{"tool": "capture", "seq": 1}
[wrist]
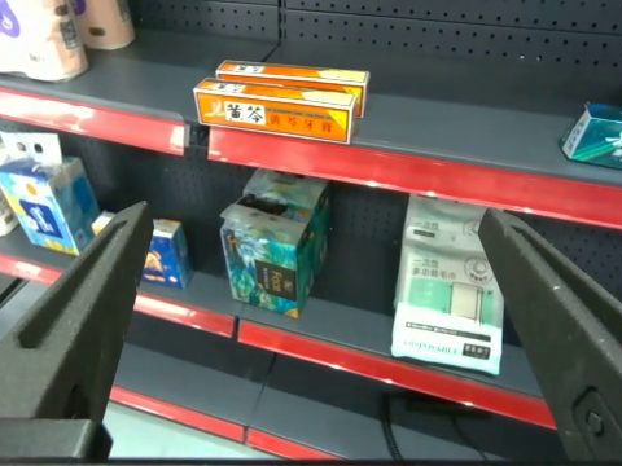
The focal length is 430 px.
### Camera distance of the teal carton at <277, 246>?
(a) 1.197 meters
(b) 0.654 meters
(b) 0.654 meters

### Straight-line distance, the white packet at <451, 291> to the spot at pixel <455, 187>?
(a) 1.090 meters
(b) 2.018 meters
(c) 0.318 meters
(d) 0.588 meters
(c) 0.318 meters

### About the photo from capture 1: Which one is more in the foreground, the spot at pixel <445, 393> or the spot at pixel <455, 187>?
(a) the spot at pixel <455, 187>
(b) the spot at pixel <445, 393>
(a) the spot at pixel <455, 187>

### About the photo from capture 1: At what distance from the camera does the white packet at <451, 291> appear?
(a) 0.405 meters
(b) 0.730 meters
(b) 0.730 meters

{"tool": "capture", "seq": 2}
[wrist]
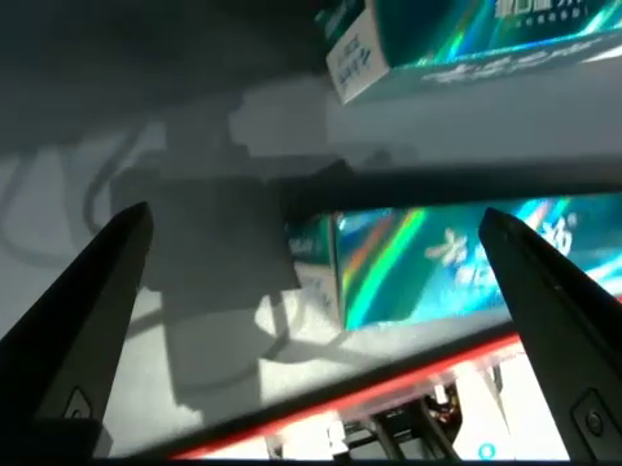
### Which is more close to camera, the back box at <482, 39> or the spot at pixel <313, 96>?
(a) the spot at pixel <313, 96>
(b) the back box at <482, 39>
(b) the back box at <482, 39>

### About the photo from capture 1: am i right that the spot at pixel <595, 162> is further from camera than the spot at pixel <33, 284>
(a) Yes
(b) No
(b) No

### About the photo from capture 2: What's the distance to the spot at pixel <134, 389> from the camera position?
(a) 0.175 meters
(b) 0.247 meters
(a) 0.175 meters

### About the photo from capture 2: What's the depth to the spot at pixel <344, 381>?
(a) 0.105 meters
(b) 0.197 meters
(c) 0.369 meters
(b) 0.197 meters

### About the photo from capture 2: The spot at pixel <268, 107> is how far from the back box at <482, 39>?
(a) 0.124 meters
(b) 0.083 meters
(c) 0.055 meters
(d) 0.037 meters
(b) 0.083 meters

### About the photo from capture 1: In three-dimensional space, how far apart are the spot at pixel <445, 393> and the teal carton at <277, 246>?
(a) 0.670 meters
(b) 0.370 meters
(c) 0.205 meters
(b) 0.370 meters

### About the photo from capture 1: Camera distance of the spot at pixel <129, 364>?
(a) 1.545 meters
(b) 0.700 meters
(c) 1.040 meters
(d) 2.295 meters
(c) 1.040 meters

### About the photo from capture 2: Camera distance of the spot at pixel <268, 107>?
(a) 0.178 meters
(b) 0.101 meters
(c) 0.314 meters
(a) 0.178 meters

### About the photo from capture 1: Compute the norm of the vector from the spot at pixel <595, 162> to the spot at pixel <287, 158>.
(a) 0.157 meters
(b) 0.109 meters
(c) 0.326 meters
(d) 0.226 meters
(c) 0.326 meters

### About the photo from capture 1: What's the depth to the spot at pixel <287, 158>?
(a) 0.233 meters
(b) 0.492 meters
(b) 0.492 meters

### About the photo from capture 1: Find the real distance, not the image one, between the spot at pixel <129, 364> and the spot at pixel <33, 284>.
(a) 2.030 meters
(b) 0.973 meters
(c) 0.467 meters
(c) 0.467 meters

